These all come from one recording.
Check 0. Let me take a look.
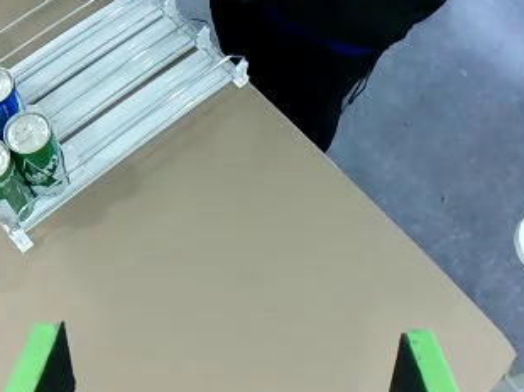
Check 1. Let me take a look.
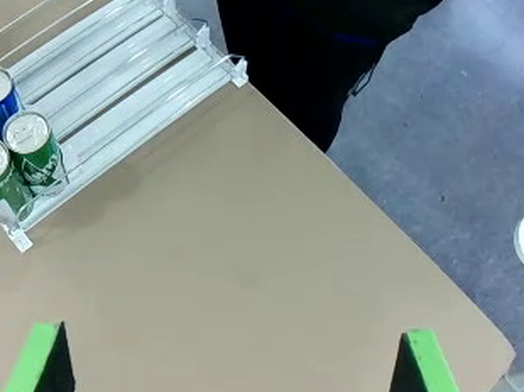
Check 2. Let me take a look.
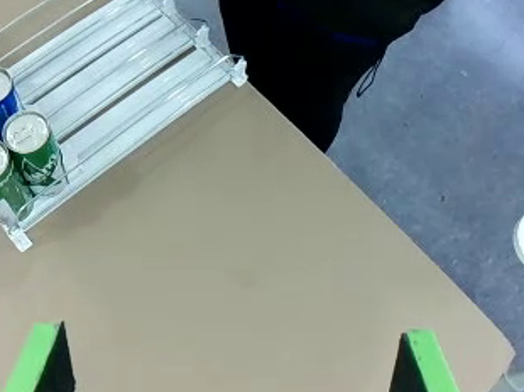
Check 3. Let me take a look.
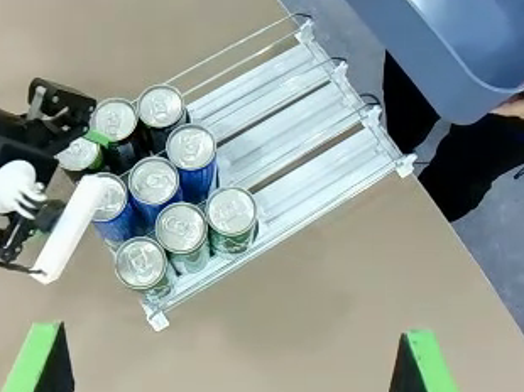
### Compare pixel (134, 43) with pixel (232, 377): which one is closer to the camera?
Pixel (232, 377).

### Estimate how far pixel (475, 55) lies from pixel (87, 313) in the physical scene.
52.2 cm.

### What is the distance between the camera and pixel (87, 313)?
69.9 cm.

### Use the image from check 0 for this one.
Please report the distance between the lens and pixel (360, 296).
72.9 cm.

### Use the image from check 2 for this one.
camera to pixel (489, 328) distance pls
73.4 cm.

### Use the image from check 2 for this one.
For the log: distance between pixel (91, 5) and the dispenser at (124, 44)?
9.3 cm.

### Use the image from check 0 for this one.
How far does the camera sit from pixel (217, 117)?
79.7 cm.

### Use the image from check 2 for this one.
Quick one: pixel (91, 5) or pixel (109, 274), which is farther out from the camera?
Pixel (91, 5).

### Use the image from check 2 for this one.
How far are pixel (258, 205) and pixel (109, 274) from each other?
20.2 cm.

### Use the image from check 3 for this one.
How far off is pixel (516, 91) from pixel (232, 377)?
44.2 cm.

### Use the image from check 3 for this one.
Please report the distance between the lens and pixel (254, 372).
68.9 cm.

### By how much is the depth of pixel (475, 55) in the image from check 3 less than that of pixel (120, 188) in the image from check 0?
18.3 cm.

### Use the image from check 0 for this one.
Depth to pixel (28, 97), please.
76.8 cm.

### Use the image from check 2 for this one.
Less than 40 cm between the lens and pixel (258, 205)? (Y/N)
N.

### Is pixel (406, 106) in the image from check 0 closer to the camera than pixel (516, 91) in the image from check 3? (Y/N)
N.

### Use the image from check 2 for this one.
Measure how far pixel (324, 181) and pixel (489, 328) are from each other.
28.9 cm.

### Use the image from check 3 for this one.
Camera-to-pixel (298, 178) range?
75.4 cm.

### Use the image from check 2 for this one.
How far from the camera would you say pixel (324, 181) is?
78.1 cm.

